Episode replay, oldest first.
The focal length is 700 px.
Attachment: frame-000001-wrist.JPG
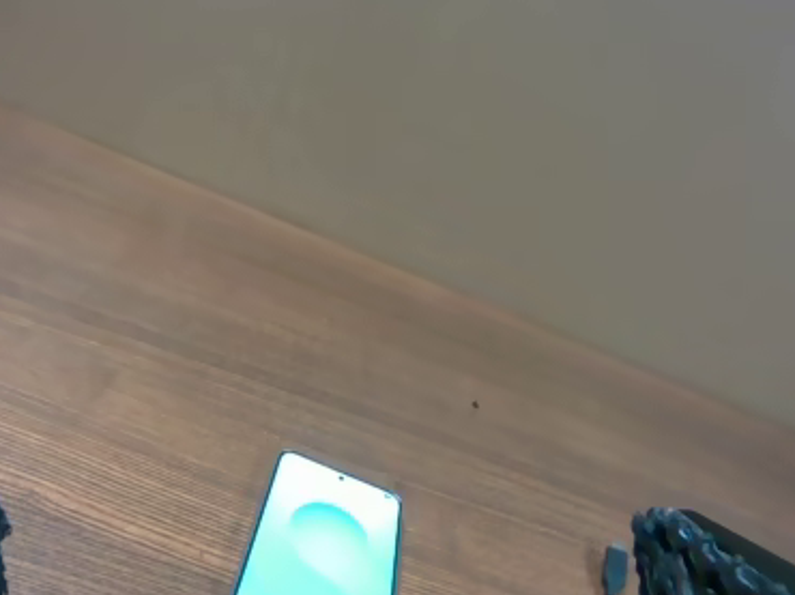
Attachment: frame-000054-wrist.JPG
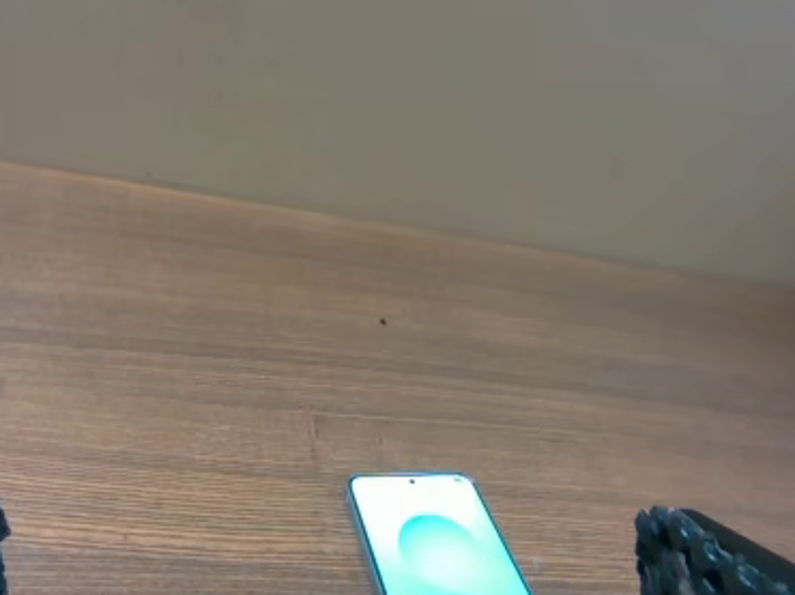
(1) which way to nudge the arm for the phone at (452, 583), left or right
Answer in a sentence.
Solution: To bring the tool in line with the phone at (452, 583), nudge it right.
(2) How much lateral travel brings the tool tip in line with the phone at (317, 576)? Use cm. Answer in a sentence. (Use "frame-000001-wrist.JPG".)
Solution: The horizontal offset in the image from the tool tip to the phone at (317, 576) is 0.7 cm to the left.
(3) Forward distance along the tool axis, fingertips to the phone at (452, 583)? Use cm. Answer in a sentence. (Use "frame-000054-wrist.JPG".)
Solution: The along-axis distance from the fingertips to the phone at (452, 583) works out to 14.5 cm.
